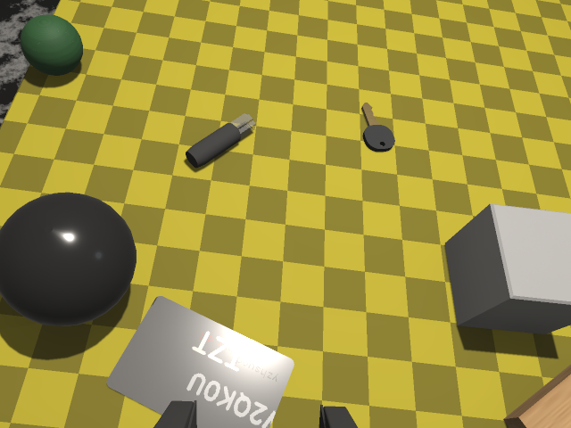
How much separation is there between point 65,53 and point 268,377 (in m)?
0.245

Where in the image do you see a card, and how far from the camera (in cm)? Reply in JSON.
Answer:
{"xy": [201, 369], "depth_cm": 23.6}

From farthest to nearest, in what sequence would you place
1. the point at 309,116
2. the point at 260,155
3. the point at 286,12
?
the point at 286,12, the point at 309,116, the point at 260,155

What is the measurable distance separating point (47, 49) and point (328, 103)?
7.86 inches

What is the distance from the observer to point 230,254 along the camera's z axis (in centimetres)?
27.2

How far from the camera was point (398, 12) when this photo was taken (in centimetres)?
41.2

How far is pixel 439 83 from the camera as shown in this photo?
0.375 meters

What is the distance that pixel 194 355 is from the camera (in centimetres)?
23.9

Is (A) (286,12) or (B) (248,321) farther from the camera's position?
(A) (286,12)

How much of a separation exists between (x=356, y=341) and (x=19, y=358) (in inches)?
7.16

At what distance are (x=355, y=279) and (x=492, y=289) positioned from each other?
0.074m

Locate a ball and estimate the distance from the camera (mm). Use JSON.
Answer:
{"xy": [63, 259], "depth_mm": 189}

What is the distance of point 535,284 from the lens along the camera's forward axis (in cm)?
23.4

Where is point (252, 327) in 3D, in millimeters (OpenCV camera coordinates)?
(-19, 64, 253)

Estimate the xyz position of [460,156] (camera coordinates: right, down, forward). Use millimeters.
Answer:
(129, -42, 340)

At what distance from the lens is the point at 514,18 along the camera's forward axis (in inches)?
17.10

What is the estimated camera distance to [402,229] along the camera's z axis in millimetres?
301

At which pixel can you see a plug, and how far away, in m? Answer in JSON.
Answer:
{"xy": [219, 141], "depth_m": 0.295}

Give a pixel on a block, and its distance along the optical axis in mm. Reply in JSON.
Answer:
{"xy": [525, 271], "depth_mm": 236}

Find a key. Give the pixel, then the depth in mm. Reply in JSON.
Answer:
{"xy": [376, 132], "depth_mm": 333}

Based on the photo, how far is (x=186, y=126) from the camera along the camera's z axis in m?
0.313
